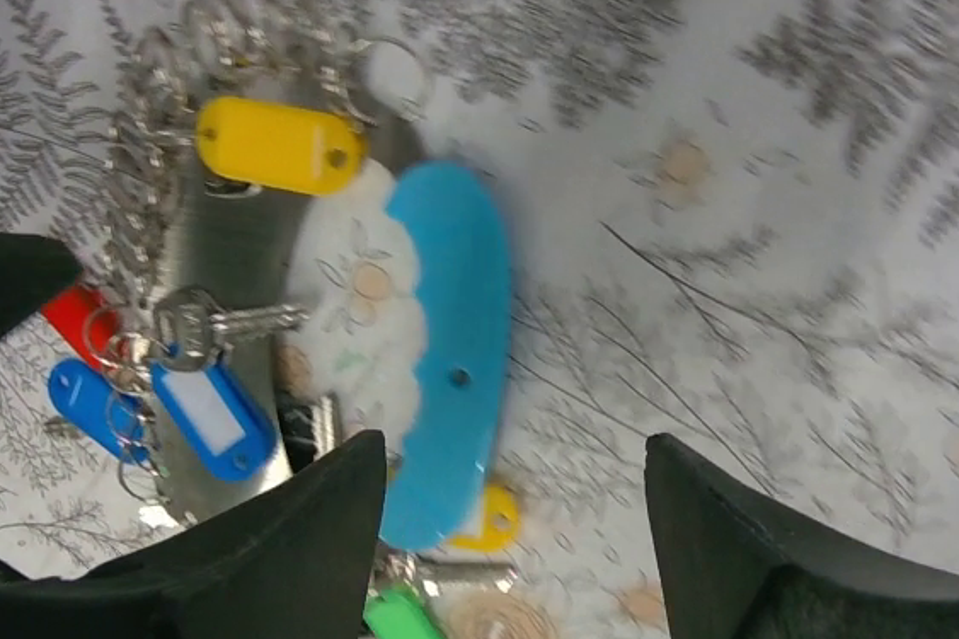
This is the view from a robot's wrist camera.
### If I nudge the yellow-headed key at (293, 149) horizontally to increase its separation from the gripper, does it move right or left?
Left.

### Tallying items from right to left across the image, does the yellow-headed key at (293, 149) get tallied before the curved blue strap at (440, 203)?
No.

